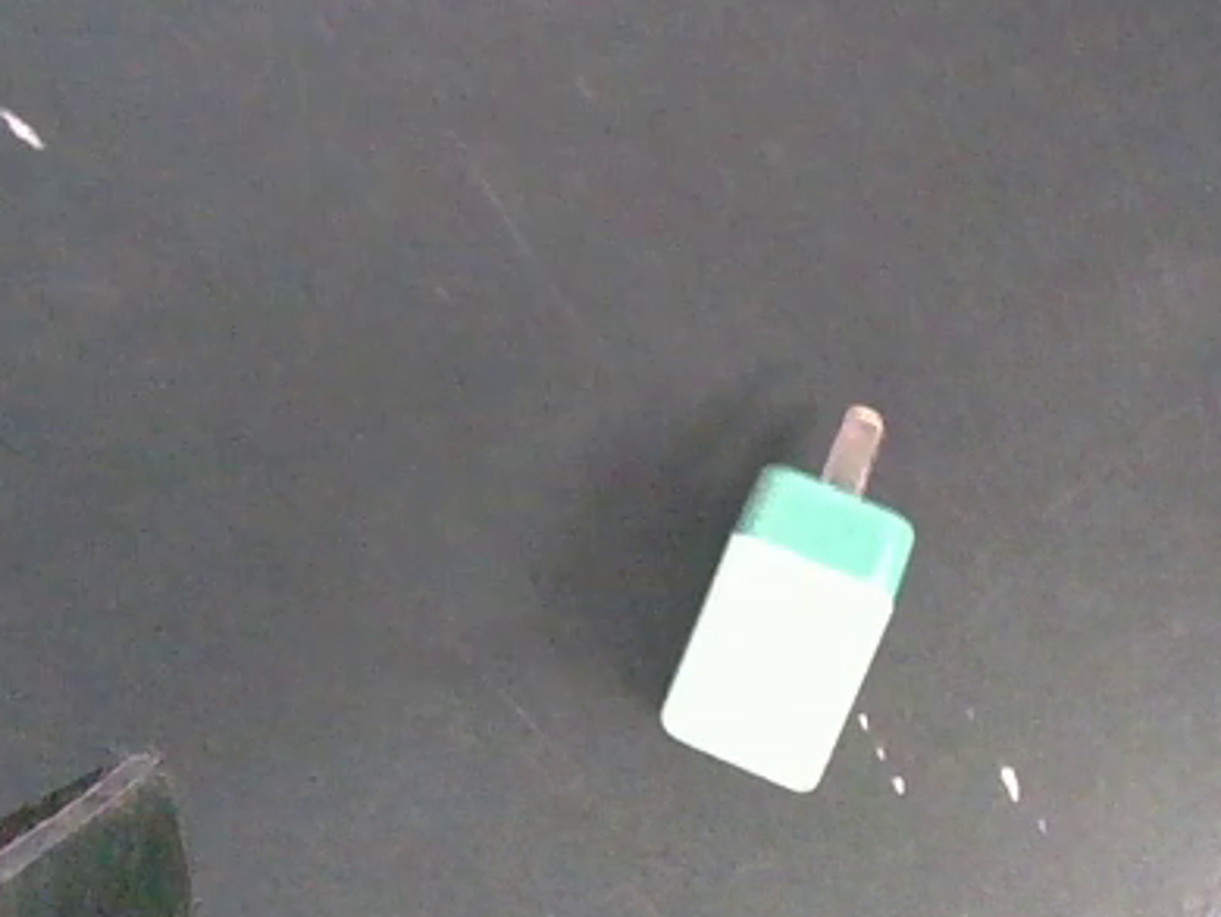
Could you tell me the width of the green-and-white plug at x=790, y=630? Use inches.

1.1 inches

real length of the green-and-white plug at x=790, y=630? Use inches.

2.4 inches

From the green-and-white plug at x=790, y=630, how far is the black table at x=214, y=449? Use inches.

4.6 inches

